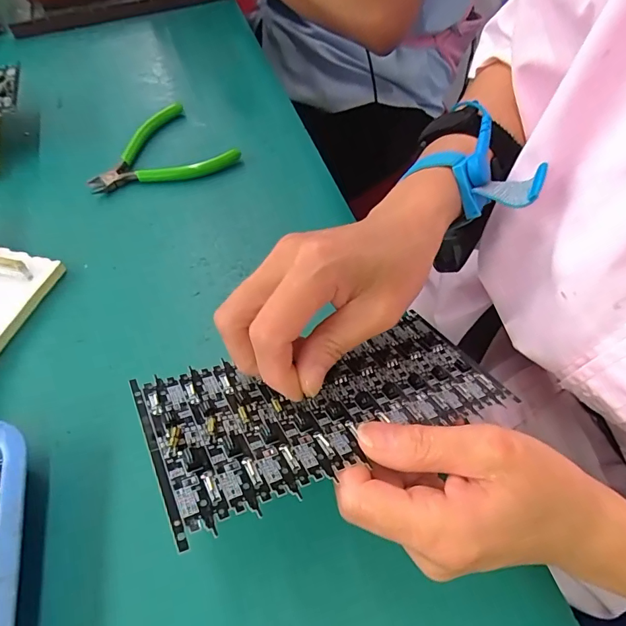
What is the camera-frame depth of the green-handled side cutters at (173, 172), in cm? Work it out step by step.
Edge pixels: (87, 182), (241, 155)
Real span across the line of sight ≈ 13.0 cm
Span in the image = √((241 − 87)² + (182 − 155)²) = 156 px
Focal length ≈ 430 px
Depth = focal length × real span ÷ span in the image = 430 × 13.0 ÷ 156 = 35.8 cm
